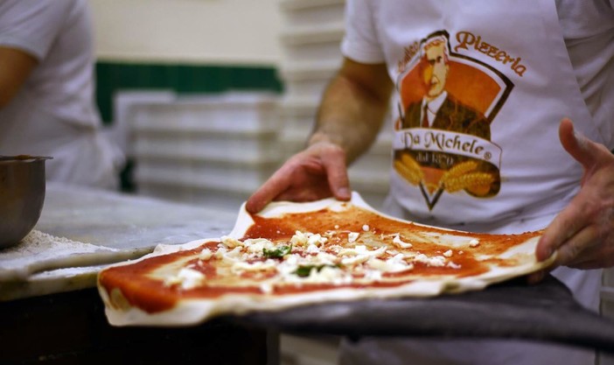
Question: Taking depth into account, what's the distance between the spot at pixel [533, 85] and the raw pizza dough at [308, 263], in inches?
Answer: 12.8 inches.

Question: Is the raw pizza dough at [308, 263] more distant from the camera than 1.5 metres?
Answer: No.

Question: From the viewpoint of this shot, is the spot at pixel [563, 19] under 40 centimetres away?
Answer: No.

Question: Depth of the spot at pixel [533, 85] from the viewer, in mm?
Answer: 987 millimetres.

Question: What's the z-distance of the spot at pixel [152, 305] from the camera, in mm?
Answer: 790 millimetres.

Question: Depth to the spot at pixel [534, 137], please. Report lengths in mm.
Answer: 999 millimetres.

